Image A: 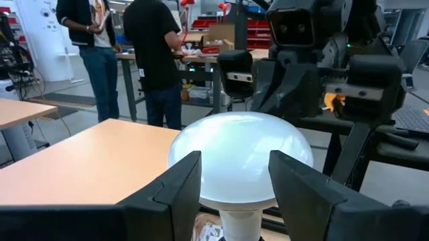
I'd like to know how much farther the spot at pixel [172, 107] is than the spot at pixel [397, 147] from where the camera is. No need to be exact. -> ~1.0 m.
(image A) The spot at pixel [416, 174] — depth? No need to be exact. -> ~1.8 m.
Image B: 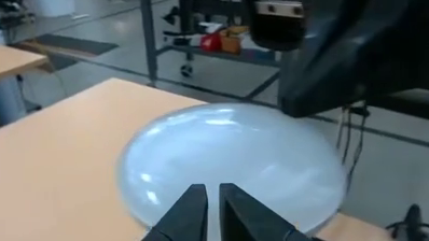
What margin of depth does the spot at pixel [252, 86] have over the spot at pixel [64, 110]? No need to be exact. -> ~1.7 m.
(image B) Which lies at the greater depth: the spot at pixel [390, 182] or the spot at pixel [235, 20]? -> The spot at pixel [235, 20].
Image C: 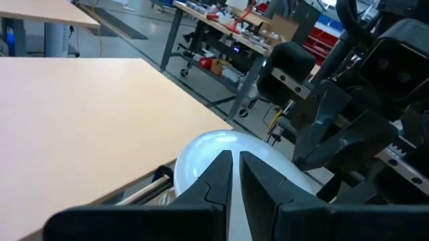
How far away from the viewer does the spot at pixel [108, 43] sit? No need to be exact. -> ~2.8 m.
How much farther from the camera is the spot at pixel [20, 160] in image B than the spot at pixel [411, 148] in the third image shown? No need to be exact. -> 0.7 m.
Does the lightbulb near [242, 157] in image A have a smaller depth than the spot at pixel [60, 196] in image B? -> Yes.
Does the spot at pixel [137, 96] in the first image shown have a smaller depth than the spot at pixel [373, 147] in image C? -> No.
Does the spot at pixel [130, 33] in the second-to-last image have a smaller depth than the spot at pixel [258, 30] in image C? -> No.
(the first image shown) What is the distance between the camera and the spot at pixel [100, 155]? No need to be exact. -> ~0.9 m.
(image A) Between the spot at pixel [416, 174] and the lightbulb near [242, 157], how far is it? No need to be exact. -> ~2.4 m.
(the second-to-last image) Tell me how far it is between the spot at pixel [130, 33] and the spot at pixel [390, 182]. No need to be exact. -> ~3.1 m.
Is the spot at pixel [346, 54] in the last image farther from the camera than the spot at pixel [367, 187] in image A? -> No.
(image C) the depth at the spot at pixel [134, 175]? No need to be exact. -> ~0.6 m.
